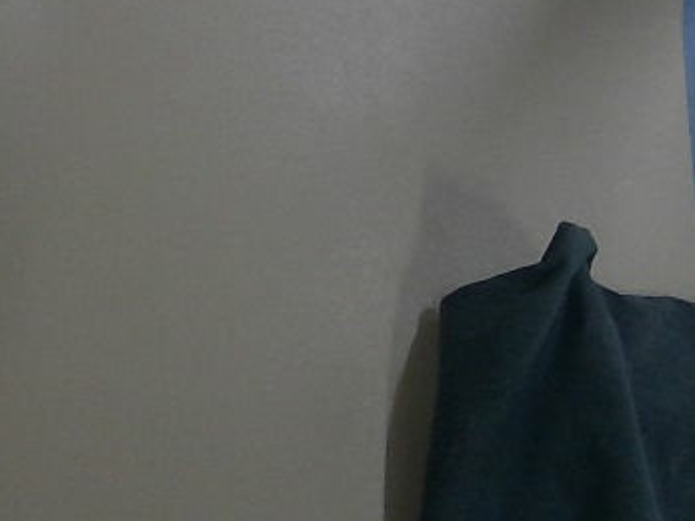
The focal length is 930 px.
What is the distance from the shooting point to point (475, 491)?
0.335 m

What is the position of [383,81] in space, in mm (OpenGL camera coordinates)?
(15, 74, -383)

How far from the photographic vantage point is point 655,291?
1.351 feet

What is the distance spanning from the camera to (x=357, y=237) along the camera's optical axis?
35.6 cm

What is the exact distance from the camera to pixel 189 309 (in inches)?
12.55

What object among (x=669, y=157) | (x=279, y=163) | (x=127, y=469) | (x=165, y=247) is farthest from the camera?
(x=669, y=157)

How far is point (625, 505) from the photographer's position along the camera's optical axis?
353 millimetres

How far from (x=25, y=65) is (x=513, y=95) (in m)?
0.208

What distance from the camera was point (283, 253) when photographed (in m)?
0.341

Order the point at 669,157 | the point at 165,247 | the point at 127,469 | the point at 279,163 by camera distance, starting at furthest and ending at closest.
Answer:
the point at 669,157, the point at 279,163, the point at 165,247, the point at 127,469

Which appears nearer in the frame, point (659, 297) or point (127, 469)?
point (127, 469)

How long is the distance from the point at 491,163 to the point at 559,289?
6.1 cm

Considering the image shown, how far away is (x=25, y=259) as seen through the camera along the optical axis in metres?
0.300

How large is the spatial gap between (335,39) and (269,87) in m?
0.040

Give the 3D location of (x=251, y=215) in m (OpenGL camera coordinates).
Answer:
(-0.035, 0.017, -0.339)

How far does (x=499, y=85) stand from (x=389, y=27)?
0.184 ft

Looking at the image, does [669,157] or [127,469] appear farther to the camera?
[669,157]

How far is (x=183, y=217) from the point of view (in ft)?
1.075

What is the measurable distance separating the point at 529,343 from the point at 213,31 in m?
0.171

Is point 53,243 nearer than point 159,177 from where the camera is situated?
Yes

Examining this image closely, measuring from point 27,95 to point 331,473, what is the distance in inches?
6.61

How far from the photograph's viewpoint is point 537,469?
1.146 ft

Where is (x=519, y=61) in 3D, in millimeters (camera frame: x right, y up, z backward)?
(77, 89, -418)
